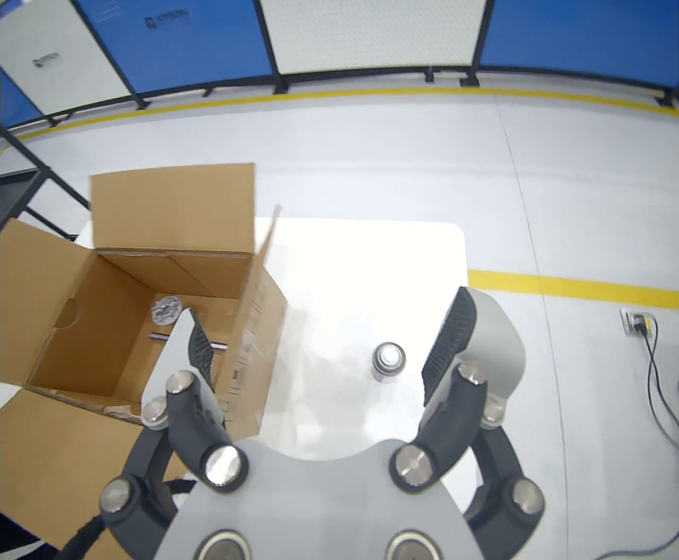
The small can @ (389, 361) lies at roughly 0.3 m from the camera.
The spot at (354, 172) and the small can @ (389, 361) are 1.4 m apart.
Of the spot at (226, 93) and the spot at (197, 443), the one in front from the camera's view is the spot at (197, 443).
